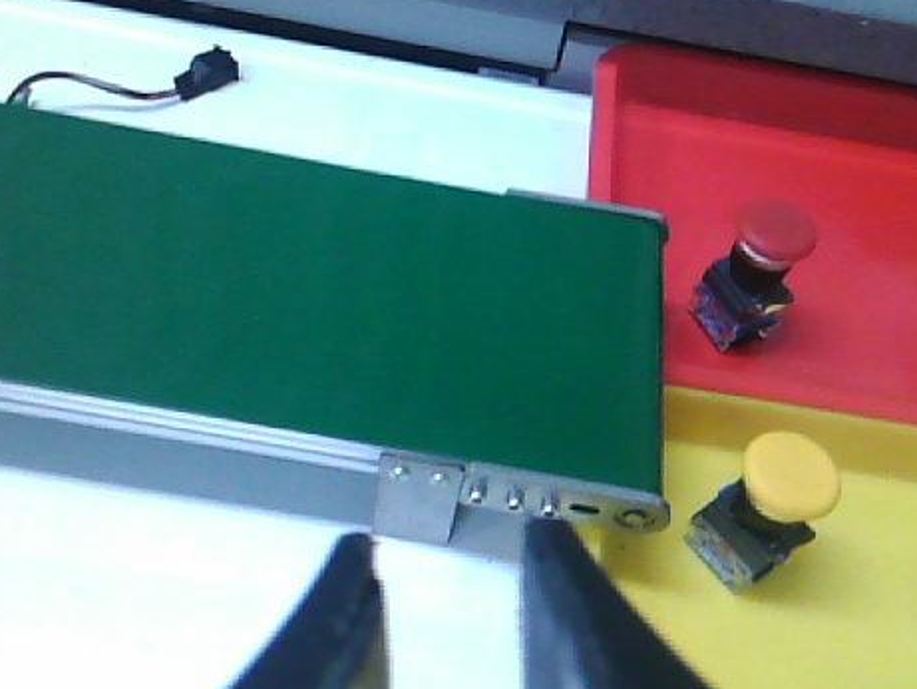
Should the camera swing right or left to carry the red-capped button at x=752, y=269 away from the centre of the view?

left

In OpenGL-style texture coordinates with v = 0 at the bottom of the image, which has the smaller v, the red-capped button at x=752, y=269 or the yellow-capped button at x=760, y=500?

the yellow-capped button

